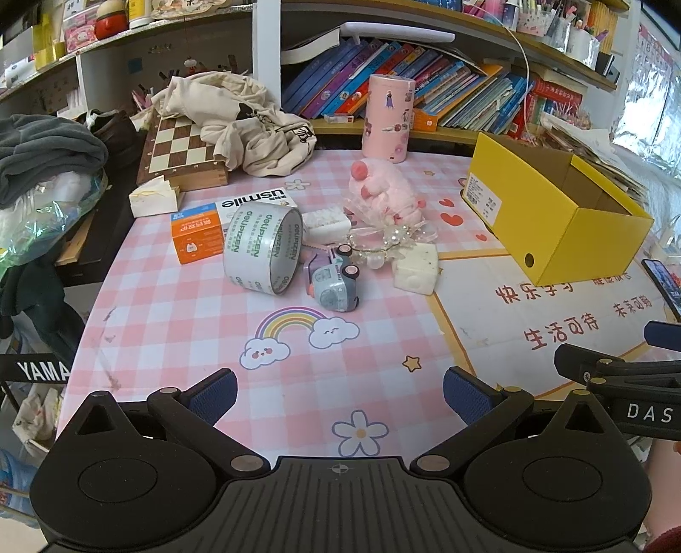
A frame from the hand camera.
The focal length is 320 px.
depth check: the chessboard beyond the spot at (227,263)?
=> yes
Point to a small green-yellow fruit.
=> small green-yellow fruit not found
How far away does the spot at (399,130) sit from the point where this was shot? Roughly is fine. Say it as you would aloud.
=> five hundred four millimetres
Can you see a beige cloth?
=> yes
Find the pink plush pig and give the pixel.
=> (382,192)
